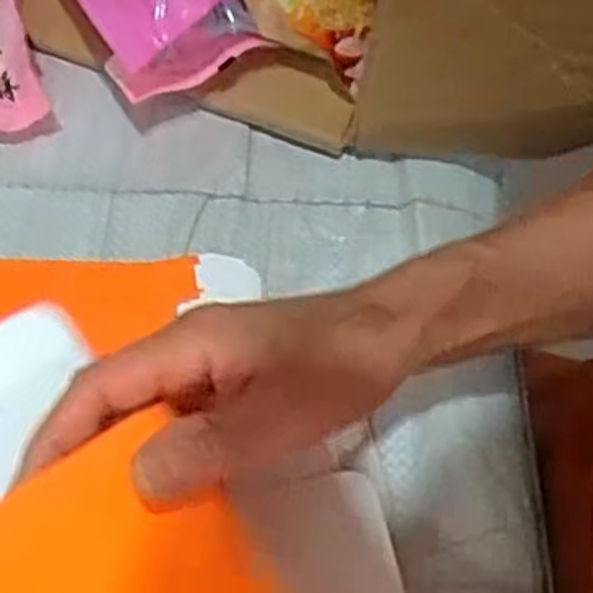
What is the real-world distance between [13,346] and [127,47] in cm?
17.4

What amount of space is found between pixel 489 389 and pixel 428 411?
30 millimetres

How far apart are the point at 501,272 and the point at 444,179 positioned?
15.9 cm

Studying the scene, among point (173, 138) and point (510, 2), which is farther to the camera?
point (173, 138)

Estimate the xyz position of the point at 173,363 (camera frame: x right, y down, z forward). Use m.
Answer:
(-0.039, 0.021, 0.296)

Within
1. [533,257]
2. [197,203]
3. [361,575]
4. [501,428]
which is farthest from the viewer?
[197,203]

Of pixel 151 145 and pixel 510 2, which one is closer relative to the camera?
pixel 510 2

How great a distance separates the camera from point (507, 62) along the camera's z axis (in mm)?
422

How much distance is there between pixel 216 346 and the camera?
0.979 ft

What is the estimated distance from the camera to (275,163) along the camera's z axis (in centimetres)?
50.0

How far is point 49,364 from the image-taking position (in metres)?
0.341

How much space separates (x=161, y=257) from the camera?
46.3 centimetres

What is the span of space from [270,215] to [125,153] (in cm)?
8.5

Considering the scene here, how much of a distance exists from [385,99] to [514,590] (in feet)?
0.737

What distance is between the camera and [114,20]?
440mm

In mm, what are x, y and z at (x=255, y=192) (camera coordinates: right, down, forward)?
(-21, -54, 489)

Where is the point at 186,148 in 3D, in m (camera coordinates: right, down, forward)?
(-0.059, -0.078, 0.495)

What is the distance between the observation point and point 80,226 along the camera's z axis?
0.476m

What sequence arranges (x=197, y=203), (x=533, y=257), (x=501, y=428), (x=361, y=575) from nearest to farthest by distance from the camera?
1. (x=533, y=257)
2. (x=361, y=575)
3. (x=501, y=428)
4. (x=197, y=203)

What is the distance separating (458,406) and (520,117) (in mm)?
140

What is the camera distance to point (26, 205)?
0.482m

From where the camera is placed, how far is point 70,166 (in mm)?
491

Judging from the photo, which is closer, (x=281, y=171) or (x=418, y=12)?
(x=418, y=12)
